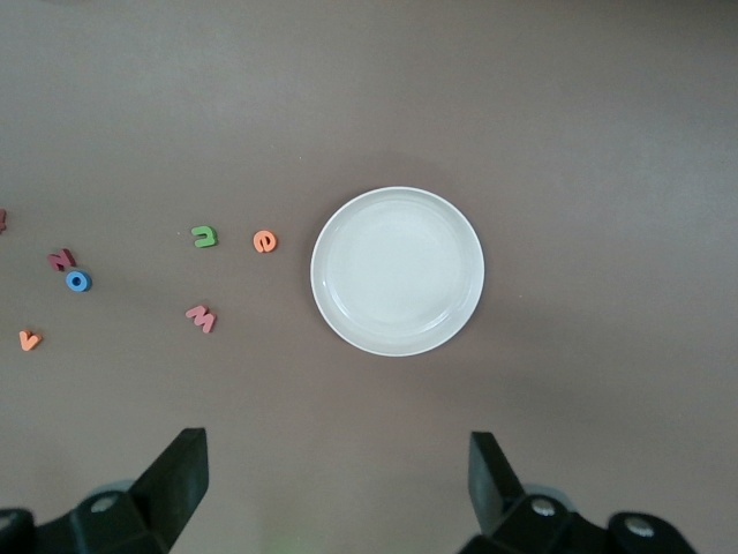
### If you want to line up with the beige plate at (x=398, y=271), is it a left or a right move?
Pretty sure it's right.

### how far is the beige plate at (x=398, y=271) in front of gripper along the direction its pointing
It's 0.370 m.

